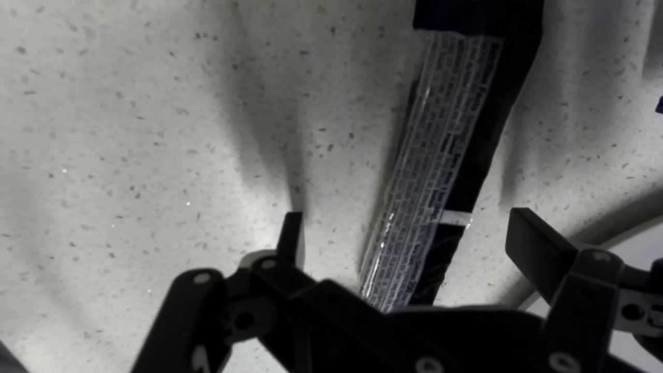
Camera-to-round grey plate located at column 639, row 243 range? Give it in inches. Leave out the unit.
7.1

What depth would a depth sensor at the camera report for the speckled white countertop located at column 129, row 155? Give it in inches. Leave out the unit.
5.9

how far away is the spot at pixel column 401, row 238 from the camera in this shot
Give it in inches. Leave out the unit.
6.1

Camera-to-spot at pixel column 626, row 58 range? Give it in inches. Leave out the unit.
6.0

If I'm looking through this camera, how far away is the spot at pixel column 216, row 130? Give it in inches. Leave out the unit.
5.9

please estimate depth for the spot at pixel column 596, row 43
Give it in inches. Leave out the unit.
5.8

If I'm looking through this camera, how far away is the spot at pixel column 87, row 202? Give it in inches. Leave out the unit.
6.2

